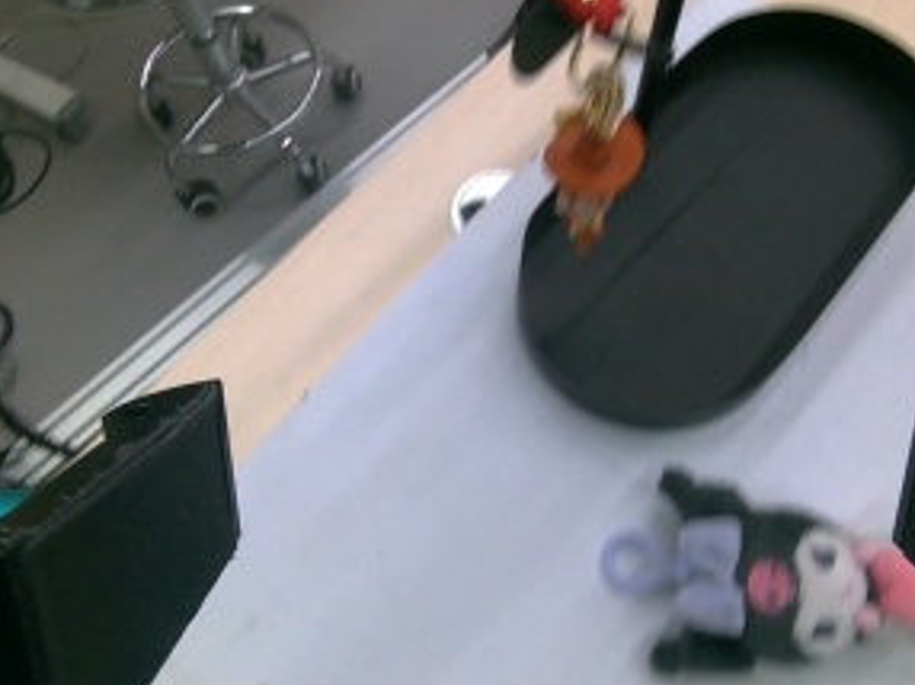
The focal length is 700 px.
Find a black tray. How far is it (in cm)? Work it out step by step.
Pixel: (795, 120)
Edges: (651, 143), (822, 306)
Size in the image = √((822 - 651)² + (306 - 143)²) = 236 px
Actual size ≈ 14.3 cm
Distance = focal length · actual size / size in the image = 700 · 14.3 / 236 = 42.4 cm
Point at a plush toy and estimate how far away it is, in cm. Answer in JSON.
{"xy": [791, 587], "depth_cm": 28.1}
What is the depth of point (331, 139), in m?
1.270
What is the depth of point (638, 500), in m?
0.350
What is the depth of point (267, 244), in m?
1.190
